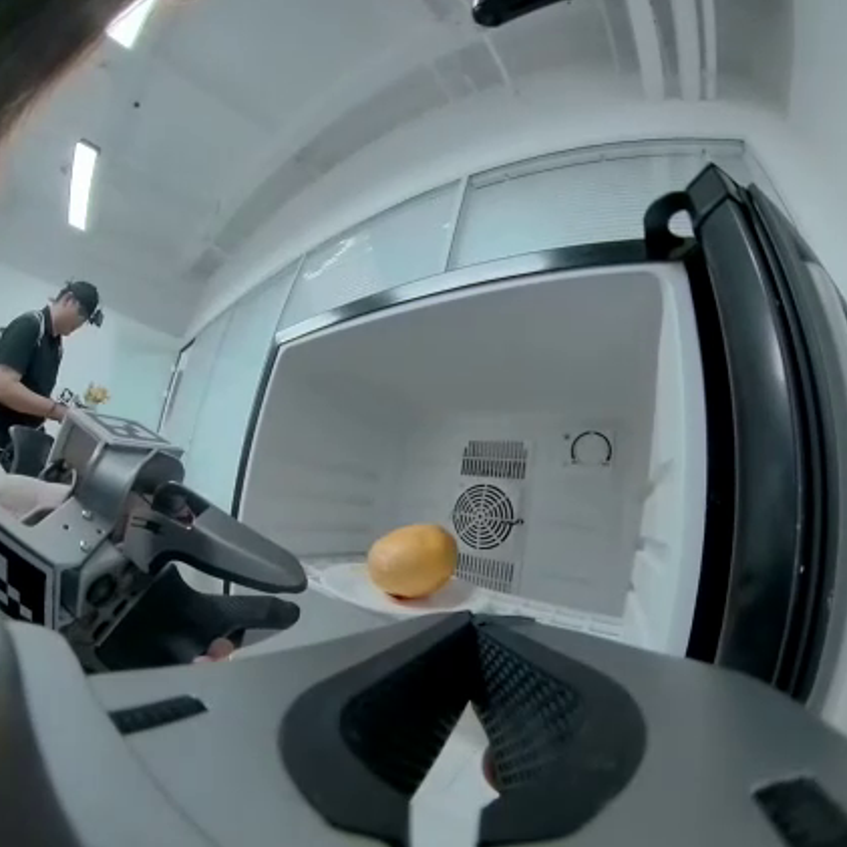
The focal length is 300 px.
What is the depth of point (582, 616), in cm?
28.3
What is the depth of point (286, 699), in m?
0.049
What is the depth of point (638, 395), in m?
0.262
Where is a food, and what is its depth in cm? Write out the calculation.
Position in the image: (413, 560)
Edge pixels: (367, 561), (455, 561)
Apparent size = 455 - 367 = 88 px
Actual size: about 7.1 cm
Depth = focal length * actual size / apparent size = 300 * 7.1 / 88 = 24.2 cm
